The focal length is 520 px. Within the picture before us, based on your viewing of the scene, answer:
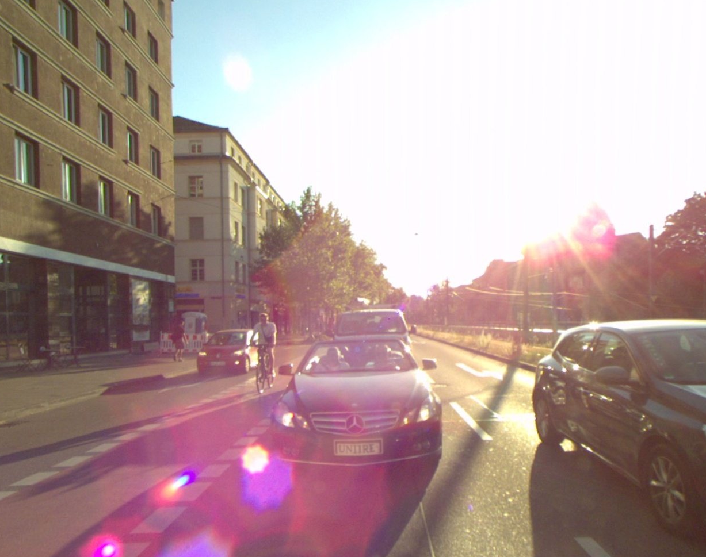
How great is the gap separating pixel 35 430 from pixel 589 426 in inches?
361

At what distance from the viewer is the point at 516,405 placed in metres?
9.56

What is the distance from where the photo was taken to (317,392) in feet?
19.4

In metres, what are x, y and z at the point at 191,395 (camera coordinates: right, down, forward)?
(-4.03, 2.99, 13.12)

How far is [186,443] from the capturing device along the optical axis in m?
7.54

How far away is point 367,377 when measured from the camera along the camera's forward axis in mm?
7195

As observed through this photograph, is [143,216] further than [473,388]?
Yes

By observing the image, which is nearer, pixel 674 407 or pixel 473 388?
pixel 674 407

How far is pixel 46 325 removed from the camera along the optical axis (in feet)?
63.4

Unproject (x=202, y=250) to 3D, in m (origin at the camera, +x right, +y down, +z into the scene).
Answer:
(-12.18, -2.02, 43.81)

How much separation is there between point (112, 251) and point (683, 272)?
218ft

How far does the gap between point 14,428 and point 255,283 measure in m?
40.4

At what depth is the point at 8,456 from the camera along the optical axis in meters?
7.25

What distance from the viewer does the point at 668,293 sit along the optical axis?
60.3m

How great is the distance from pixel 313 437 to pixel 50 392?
11.0 metres

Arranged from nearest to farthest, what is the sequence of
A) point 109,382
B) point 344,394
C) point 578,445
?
point 578,445 → point 344,394 → point 109,382

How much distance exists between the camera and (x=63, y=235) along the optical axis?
20.7 meters

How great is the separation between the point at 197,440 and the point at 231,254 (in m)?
37.0

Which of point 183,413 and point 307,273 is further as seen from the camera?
point 307,273

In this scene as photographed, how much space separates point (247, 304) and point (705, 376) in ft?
147

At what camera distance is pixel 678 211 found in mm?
65918

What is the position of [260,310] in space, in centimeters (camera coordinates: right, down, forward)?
(-908, 334, 5277)

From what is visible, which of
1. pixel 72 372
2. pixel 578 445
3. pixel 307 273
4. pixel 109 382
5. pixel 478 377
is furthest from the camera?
pixel 307 273
